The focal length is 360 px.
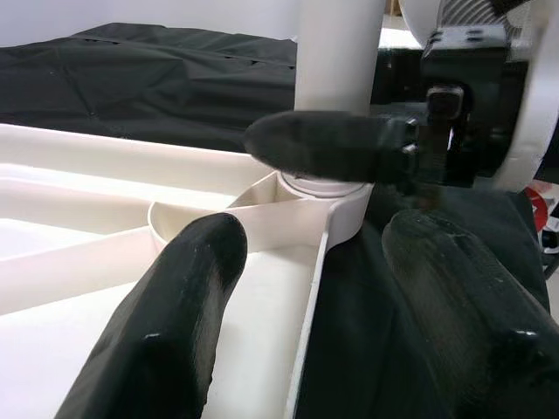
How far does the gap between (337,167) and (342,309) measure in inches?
3.04

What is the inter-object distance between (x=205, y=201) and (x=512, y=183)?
0.524 ft

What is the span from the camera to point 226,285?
0.282ft

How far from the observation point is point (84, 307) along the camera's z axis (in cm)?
16.7

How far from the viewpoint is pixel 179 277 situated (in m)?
0.064

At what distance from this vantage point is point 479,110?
12.1 cm

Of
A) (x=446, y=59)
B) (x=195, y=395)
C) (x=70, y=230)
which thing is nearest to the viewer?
(x=195, y=395)

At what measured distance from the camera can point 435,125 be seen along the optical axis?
12.8 centimetres

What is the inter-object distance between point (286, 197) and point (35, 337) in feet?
0.441

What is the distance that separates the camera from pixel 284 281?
0.591 ft

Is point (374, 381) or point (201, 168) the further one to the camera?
point (201, 168)

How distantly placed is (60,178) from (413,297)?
237 millimetres

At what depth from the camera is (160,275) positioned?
66 millimetres

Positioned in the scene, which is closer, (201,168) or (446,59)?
(446,59)

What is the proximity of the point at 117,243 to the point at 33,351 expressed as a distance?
0.182ft

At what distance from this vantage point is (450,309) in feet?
0.213

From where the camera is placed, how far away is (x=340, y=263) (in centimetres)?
20.8

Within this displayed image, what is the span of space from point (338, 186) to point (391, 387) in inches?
3.74

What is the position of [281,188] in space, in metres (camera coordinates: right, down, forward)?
(0.000, -0.012, 0.200)

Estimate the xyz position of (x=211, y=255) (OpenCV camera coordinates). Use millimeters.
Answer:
(-14, 9, 73)

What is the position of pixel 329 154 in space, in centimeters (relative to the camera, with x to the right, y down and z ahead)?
(2.0, -2.2, 14.3)

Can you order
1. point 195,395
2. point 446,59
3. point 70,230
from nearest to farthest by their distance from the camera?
point 195,395
point 446,59
point 70,230

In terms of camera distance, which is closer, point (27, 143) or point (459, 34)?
point (459, 34)
